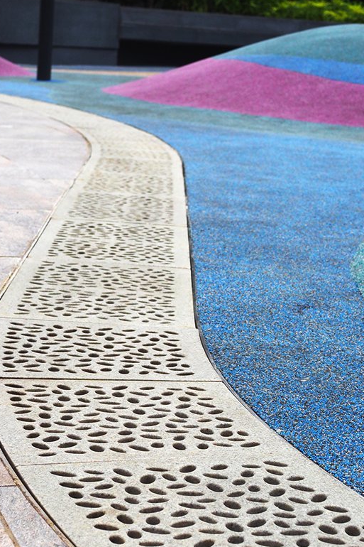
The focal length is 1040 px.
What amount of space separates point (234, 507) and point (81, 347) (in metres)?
1.24

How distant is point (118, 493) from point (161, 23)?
22.1 metres

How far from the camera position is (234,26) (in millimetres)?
24150

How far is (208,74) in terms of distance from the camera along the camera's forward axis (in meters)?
14.5

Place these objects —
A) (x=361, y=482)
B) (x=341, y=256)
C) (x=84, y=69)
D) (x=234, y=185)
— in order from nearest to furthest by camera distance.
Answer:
(x=361, y=482) → (x=341, y=256) → (x=234, y=185) → (x=84, y=69)

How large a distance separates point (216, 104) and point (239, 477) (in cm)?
1126

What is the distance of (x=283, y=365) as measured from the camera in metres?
3.42

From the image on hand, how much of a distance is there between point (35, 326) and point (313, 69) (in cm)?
1089

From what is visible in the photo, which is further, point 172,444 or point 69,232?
point 69,232

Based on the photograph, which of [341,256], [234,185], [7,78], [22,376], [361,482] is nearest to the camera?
[361,482]

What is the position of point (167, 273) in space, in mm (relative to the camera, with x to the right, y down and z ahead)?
(-61, 1, 4488)

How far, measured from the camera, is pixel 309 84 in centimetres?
1347

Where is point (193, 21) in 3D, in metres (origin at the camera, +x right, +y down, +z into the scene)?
(0.26, -5.82, 23.76)

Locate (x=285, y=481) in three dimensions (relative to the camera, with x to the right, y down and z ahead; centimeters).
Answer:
(25, 50, 250)

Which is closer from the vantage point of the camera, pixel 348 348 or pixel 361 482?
pixel 361 482

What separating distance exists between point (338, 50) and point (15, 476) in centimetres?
1267

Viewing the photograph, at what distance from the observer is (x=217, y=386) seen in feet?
10.4

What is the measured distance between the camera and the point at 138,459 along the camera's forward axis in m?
2.61

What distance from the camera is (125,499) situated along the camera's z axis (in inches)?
93.9

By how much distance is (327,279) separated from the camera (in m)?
4.59

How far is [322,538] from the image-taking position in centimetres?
223

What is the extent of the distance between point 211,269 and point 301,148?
17.0ft

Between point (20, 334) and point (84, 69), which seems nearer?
point (20, 334)
